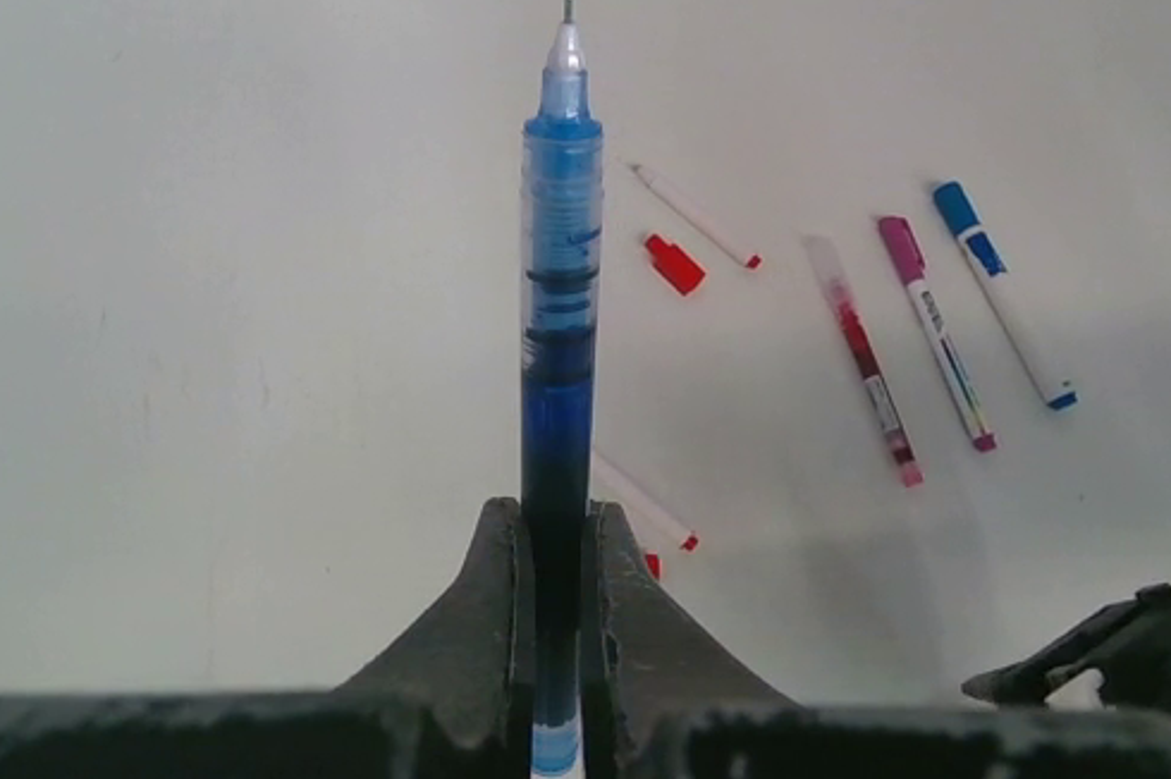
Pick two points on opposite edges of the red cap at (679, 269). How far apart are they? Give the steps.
Actual size ≈ 3.5 cm
Endpoints: (648, 238), (697, 287)
Size in pixels = √((697 − 648)² + (287 − 238)²) = 69 px
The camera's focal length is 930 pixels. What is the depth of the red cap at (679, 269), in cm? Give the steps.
Distance from the camera = focal length × actual size ÷ size in pixels = 930 × 3.5 ÷ 69 = 47.2 cm
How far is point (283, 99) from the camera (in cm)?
46.7
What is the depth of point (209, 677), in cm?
36.0
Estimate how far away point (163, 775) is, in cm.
3.3
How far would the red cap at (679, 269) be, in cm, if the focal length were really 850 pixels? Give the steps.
Distance from the camera = focal length × actual size ÷ size in pixels = 850 × 3.5 ÷ 69 = 43.1 cm
